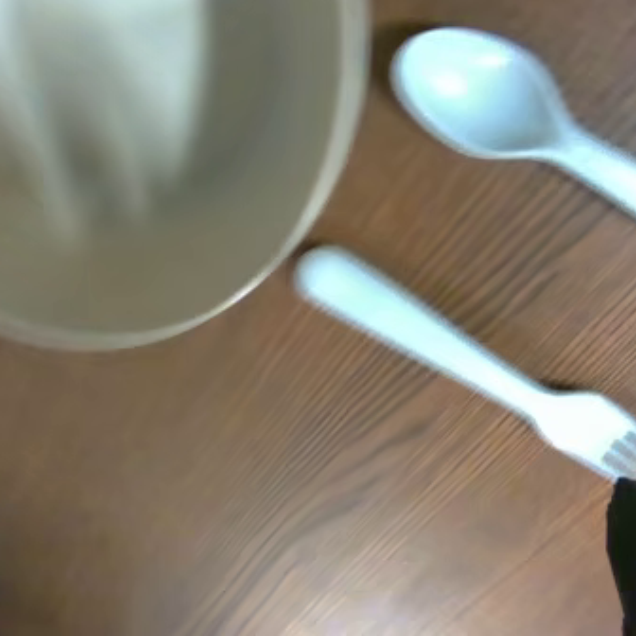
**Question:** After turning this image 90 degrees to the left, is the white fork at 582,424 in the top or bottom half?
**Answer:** top

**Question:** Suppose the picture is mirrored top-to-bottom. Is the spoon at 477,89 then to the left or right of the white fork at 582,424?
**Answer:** left

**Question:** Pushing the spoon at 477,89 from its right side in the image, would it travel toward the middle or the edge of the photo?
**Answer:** the middle

